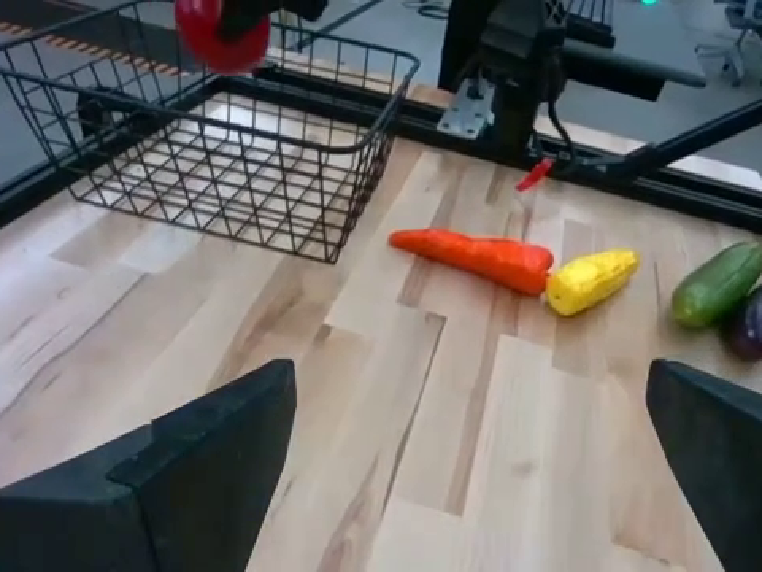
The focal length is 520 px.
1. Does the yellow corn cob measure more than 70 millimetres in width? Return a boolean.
False
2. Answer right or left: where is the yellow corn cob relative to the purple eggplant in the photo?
Left
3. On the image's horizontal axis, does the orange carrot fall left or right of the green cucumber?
Left
